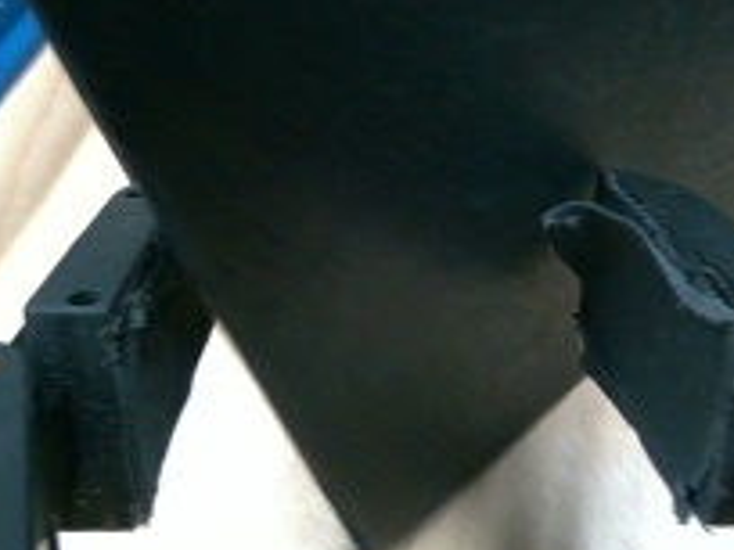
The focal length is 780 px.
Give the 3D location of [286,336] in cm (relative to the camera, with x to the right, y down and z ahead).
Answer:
(-0.9, 0.6, 8.1)

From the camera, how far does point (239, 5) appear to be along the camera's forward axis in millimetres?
59

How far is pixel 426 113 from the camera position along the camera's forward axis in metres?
0.077

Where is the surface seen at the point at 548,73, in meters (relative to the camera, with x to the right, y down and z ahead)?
(0.020, -0.022, 0.085)

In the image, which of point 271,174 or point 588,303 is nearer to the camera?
point 271,174

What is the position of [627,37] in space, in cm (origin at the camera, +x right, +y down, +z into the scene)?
(3.0, -2.8, 9.1)

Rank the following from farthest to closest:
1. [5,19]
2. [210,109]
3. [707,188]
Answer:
[5,19] → [707,188] → [210,109]

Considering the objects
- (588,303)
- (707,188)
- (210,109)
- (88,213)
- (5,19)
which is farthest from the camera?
(5,19)

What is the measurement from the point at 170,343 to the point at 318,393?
0.018 metres

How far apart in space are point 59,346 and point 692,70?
0.281 feet

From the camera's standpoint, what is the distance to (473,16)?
0.074 m

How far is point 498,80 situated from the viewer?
0.081 metres

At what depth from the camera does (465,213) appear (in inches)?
3.49

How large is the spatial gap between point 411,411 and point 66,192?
0.123 m

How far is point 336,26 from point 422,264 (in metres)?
0.032

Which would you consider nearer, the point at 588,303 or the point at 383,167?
the point at 383,167

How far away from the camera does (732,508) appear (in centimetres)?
8.1

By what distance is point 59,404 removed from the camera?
7.5cm

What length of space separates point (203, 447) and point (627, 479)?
0.076 m

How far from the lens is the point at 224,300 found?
7.4 cm

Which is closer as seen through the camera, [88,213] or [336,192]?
[336,192]

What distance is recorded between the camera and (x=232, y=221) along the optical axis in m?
0.070

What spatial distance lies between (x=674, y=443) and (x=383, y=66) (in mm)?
51
